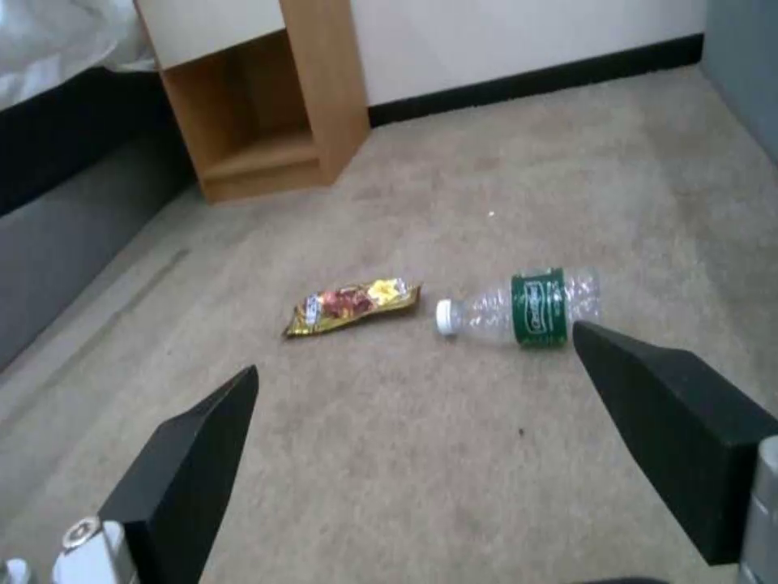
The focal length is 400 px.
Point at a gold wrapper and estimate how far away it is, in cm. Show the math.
Pixel: (325, 311)
Edge pixels: (292, 320), (416, 285)
Size in the image = sqrt((416 - 292)**2 + (320 - 285)**2) = 129 px
Physical size ~ 18.5 cm
Depth = focal length * physical size / size in the image = 400 * 18.5 / 129 = 57.4 cm
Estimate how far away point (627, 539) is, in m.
0.294
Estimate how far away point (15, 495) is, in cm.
49.2
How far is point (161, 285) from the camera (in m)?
0.806
